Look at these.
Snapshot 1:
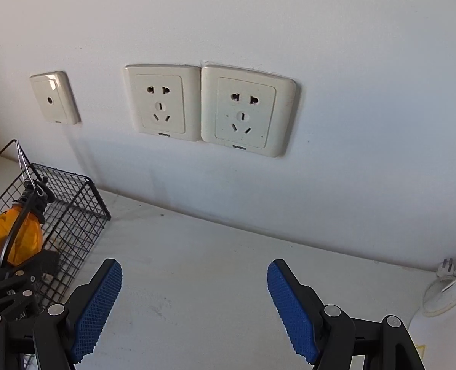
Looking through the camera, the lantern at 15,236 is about 12 centimeters away.
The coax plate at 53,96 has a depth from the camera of 24 centimeters.
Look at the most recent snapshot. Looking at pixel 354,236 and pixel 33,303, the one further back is pixel 354,236.
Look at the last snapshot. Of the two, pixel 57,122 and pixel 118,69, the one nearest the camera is pixel 118,69.
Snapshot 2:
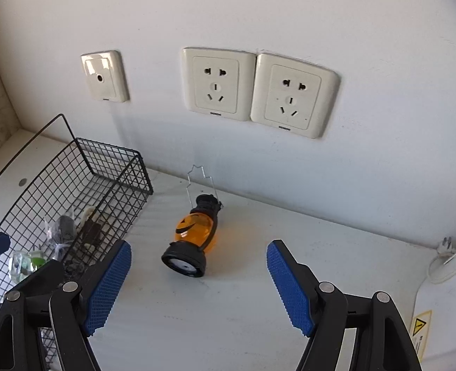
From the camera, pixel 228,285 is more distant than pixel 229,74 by 5 centimeters.
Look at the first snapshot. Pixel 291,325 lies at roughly 8 centimeters from the camera.
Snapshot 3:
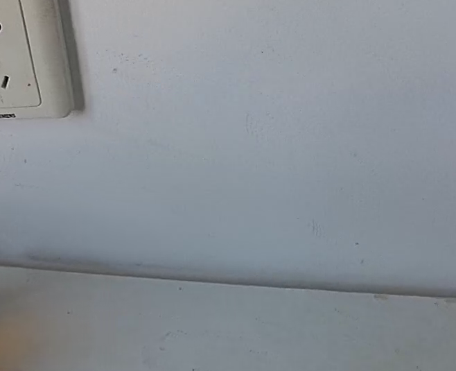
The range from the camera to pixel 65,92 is 21 centimeters.
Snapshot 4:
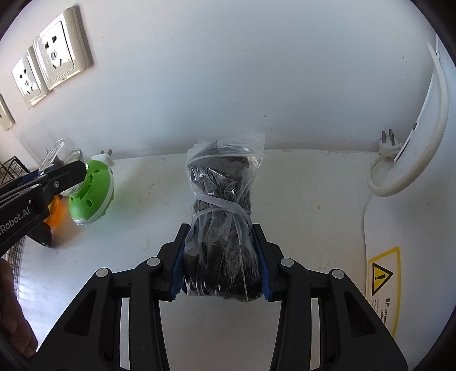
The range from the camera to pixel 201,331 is 10 centimeters.
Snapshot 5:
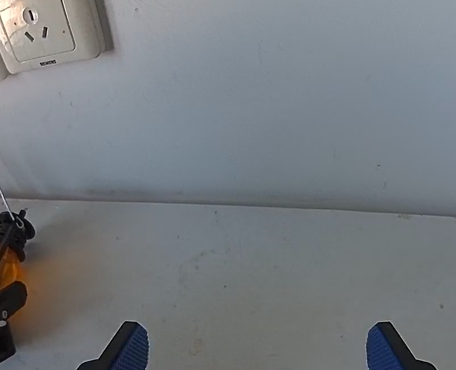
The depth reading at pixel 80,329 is 22 centimeters.
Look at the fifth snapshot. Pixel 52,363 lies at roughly 21 centimeters from the camera.
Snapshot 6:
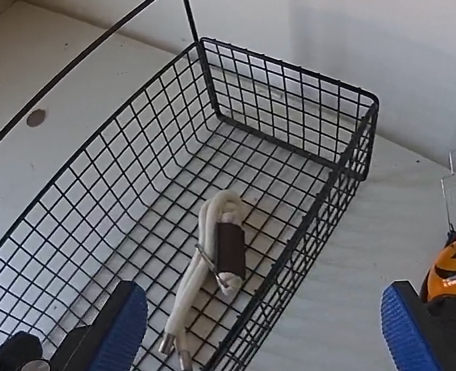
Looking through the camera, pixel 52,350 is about 28 centimeters away.
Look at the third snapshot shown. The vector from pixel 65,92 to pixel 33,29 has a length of 4 centimeters.
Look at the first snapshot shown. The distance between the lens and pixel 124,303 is 25 centimeters.
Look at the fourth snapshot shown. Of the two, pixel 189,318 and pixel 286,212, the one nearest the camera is pixel 189,318.
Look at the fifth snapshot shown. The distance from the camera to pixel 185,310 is 22 centimeters.
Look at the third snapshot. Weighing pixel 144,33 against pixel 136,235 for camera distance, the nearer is pixel 144,33.
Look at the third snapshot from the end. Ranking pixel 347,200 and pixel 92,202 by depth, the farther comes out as pixel 347,200.
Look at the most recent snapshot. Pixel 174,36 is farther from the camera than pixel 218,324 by 15 centimeters.
